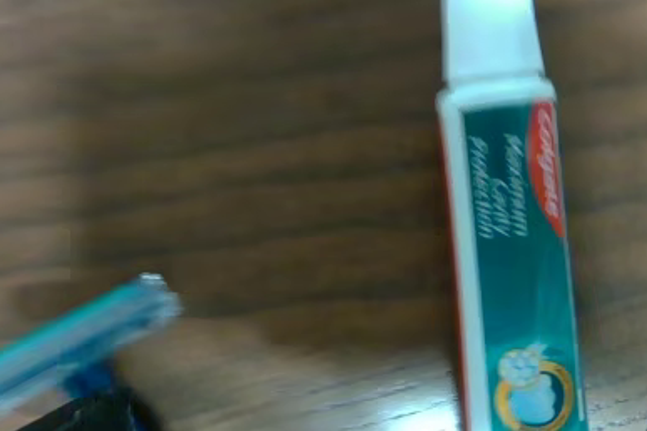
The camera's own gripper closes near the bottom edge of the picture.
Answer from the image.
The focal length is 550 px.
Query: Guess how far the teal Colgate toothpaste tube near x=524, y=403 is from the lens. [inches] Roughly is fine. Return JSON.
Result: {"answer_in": 4}
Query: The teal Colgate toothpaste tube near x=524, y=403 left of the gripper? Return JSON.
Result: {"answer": false}
